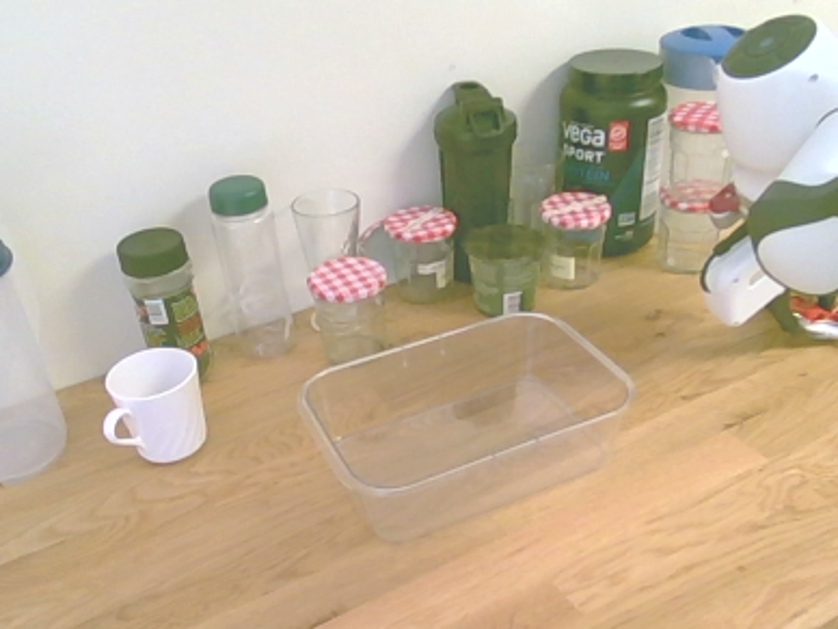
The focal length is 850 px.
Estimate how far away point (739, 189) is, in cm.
71.6
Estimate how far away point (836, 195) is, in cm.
53.3
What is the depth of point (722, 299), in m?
0.764
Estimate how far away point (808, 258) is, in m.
0.576
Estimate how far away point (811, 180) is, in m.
0.570
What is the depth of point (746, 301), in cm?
77.2
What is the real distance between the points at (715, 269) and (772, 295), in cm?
7.6
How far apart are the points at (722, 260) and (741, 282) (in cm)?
2.7
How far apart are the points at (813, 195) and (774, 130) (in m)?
0.104
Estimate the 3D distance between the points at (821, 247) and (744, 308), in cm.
21.6
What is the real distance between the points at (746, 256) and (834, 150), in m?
0.170
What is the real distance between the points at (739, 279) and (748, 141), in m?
0.136
